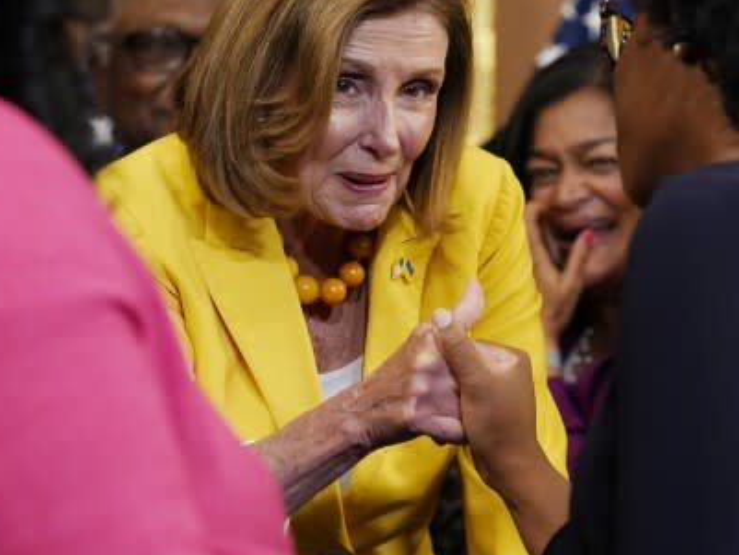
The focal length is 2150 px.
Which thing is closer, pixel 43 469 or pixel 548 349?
pixel 43 469

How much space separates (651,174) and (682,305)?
328 mm

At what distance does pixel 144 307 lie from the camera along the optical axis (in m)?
1.25

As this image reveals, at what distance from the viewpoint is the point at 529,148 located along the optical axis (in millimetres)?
4248

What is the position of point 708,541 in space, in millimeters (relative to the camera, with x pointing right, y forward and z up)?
(262, 1655, -204)

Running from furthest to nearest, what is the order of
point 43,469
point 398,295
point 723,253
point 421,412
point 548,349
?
point 548,349 → point 398,295 → point 421,412 → point 723,253 → point 43,469

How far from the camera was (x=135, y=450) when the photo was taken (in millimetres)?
1180

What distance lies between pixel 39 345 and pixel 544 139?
3.11 m

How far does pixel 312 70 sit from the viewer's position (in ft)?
9.35

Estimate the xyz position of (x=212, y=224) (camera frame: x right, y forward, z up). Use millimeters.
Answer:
(-208, 2894, 71)

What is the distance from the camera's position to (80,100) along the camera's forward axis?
1.36m

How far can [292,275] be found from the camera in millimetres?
2928

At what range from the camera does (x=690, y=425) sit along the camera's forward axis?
65.8 inches

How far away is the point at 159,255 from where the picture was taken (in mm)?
2829

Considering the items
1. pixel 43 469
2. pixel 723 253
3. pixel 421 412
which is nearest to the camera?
pixel 43 469

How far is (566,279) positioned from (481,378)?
1616 mm

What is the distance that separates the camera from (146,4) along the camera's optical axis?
4581 millimetres

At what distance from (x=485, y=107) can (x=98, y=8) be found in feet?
12.5

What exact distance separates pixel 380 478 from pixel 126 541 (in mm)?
1743

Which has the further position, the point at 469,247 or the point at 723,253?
the point at 469,247

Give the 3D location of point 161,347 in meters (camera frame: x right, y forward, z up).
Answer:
(-0.12, 1.27, -0.04)

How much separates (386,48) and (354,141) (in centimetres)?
13

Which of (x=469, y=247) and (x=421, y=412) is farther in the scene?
(x=469, y=247)
